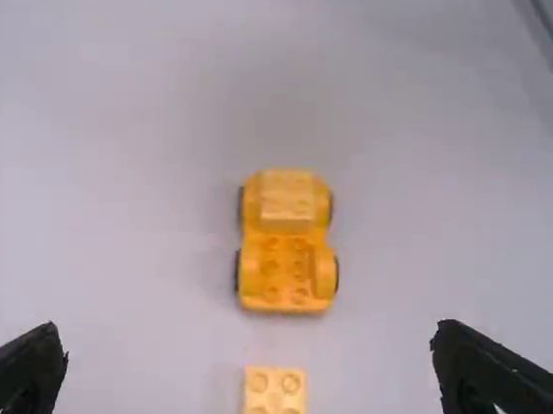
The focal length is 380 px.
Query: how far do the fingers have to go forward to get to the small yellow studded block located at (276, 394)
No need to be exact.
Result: I'd say 6cm.
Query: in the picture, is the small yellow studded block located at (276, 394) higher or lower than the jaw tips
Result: The small yellow studded block located at (276, 394) is lower in the picture.
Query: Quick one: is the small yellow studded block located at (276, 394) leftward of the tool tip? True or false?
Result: false
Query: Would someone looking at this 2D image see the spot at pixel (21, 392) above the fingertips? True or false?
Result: False.
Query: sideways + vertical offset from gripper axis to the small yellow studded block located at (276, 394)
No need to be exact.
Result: Go 1cm right and 10cm down.
